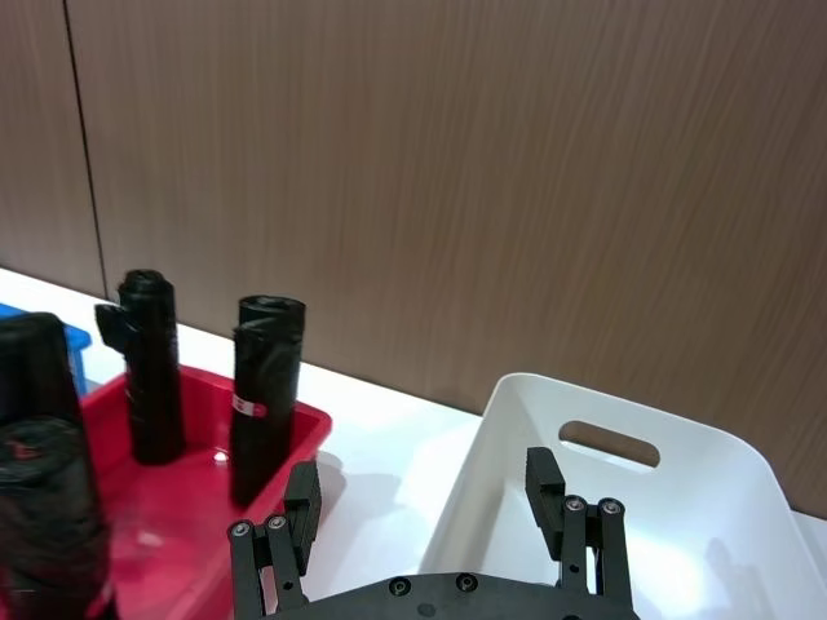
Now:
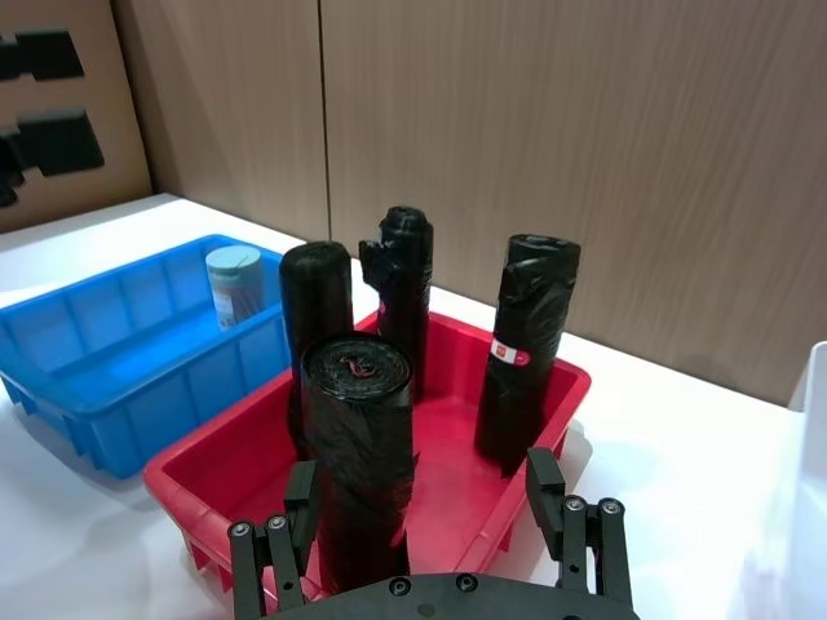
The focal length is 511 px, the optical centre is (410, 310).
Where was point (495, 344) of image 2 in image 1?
[235, 398]
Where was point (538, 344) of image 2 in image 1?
[272, 396]
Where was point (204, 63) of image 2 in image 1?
out of view
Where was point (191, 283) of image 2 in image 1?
out of view
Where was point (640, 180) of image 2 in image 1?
[384, 237]
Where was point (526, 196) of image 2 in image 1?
[292, 250]
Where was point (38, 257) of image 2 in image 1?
out of view
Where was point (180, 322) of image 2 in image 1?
out of view
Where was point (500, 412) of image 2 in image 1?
[246, 462]
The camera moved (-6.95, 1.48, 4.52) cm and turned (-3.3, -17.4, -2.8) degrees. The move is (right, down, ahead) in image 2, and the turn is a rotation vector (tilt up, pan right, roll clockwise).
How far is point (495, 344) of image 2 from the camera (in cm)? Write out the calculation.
In image 1: (235, 398)
Lens distortion: small
Corrected for the turn = (235, 398) rotated by (3.3, 17.4, 2.8) degrees = (394, 359)
Shift in x = 394 - 495 = -101 px
Pixels from centre = 394 - 410 = -16 px
Depth = (focal length * move right - pixels from centre * move ahead) / shift = (511 * (-6.95) - (-16) * 4.52) / (-101) = (-3551.45 - (-72.32)) / (-101) = -3479.13 / (-101) = 34.4 cm
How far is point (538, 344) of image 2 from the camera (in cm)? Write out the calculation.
In image 1: (272, 396)
Lens distortion: small
Corrected for the turn = (272, 396) rotated by (3.3, 17.4, 2.8) degrees = (428, 361)
Shift in x = 428 - 538 = -110 px
Pixels from centre = 428 - 410 = 18 px
Depth = (focal length * move right - pixels from centre * move ahead) / shift = (511 * (-6.95) - 18 * 4.52) / (-110) = (-3551.45 - 81.36) / (-110) = -3632.81 / (-110) = 33.0 cm
